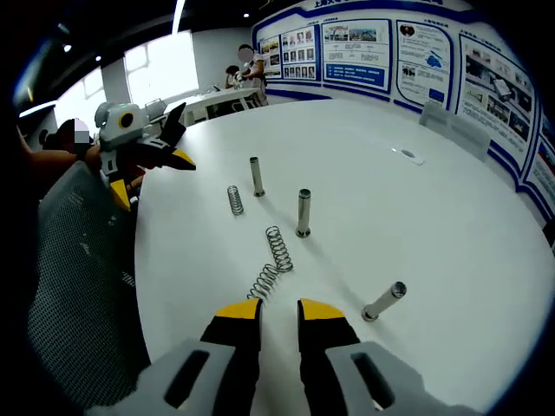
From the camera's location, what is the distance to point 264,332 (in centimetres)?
13.1

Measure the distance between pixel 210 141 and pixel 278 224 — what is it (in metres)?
0.377

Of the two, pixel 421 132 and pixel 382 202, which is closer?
pixel 382 202

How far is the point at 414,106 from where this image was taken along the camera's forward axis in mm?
1341

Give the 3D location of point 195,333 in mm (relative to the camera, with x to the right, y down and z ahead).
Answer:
(-77, 108, 127)

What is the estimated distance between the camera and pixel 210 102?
1.677 meters

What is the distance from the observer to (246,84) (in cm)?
215.7

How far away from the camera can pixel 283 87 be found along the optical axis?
3115mm

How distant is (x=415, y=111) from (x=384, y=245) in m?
2.154

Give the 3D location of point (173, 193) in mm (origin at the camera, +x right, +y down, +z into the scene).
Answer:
(-193, -37, 287)

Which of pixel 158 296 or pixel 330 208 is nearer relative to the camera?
pixel 158 296

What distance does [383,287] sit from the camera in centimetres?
15.1

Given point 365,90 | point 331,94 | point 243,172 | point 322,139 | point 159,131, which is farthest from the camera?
point 159,131

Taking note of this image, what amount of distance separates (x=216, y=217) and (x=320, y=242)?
0.139m

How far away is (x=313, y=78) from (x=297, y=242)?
3.187 metres

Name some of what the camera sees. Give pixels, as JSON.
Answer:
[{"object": "window", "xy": [160, 61]}]

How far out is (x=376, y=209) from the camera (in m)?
0.231

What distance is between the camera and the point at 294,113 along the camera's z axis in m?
0.631
